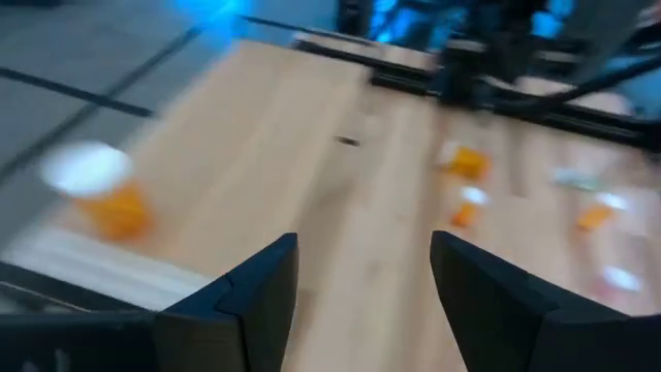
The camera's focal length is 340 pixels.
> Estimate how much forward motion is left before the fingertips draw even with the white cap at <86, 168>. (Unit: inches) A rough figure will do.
5 in
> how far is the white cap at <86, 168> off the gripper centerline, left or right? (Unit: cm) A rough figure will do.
left: 18 cm
